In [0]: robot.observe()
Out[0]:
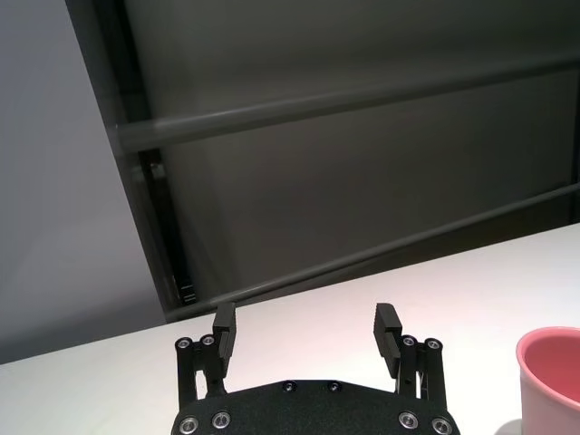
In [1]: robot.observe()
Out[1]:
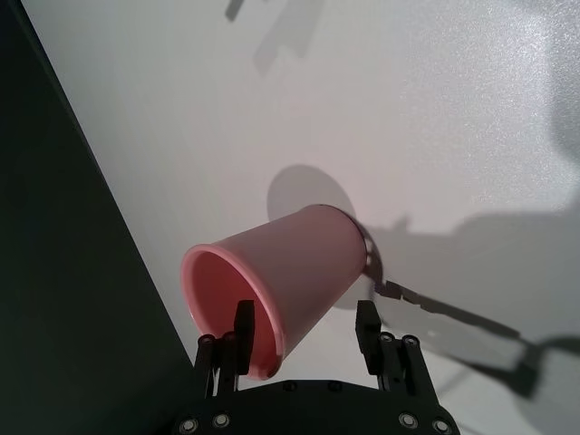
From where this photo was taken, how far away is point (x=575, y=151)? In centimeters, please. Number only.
12.4
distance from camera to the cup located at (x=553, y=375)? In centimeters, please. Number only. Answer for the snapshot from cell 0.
22.9
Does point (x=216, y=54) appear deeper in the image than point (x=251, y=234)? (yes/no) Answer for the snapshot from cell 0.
No.
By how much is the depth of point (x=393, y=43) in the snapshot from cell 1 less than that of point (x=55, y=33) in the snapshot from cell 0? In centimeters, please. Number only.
23.8
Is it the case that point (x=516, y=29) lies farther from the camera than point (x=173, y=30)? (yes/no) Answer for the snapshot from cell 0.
Yes.
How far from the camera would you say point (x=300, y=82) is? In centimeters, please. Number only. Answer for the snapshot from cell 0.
84.6
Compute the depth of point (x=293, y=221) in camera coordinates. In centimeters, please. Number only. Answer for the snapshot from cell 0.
93.2
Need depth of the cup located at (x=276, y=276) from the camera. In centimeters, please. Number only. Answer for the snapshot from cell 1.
14.4
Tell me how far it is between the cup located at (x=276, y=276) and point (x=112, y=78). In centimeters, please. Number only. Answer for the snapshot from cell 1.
28.5
